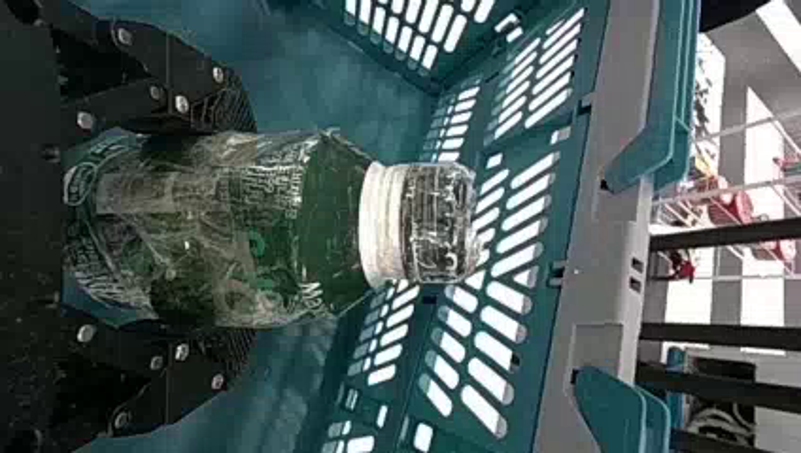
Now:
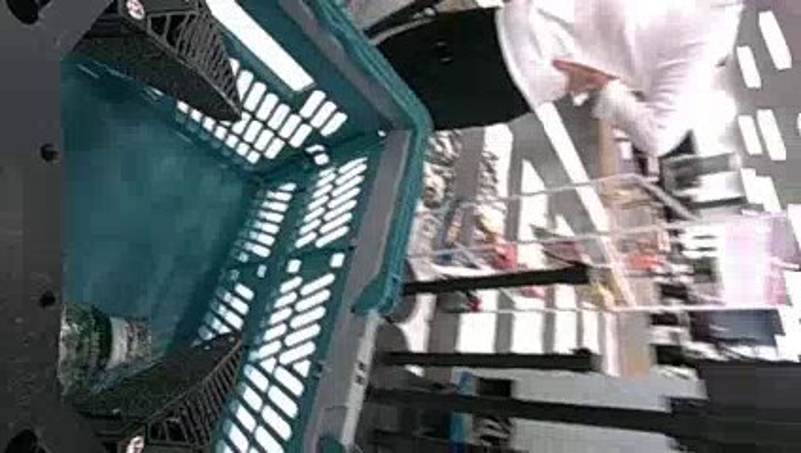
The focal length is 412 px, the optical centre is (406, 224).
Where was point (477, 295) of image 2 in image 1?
[689, 258]
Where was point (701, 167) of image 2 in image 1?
out of view
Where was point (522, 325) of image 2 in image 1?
[756, 297]
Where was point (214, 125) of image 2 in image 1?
[385, 19]
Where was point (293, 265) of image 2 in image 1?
[494, 159]
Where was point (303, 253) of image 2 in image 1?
[506, 141]
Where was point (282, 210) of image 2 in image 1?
[469, 107]
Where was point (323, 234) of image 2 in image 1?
[534, 111]
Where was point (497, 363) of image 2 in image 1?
[725, 339]
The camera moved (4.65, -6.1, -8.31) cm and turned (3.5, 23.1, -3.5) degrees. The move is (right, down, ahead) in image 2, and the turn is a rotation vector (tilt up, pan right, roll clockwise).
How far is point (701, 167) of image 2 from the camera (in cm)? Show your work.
Match in image 1: out of view, so can't triangulate
Depth ~ 505.4 cm
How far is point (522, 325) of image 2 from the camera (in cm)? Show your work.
Match in image 1: (756, 297)
Lens distortion: small
Without the rotation = (756, 297) rotated by (-3.5, -23.1, 3.5) degrees = (532, 319)
Shift in x = 532 - 522 = 10 px
Pixels from centre = 532 - 406 = 126 px
Depth = (focal length * move right - pixels from centre * move ahead) / shift = (412 * 4.65 - 126 * (-8.31)) / 10 = (1915.8 - (-1047.06)) / 10 = 2962.86 / 10 = 296.3 cm
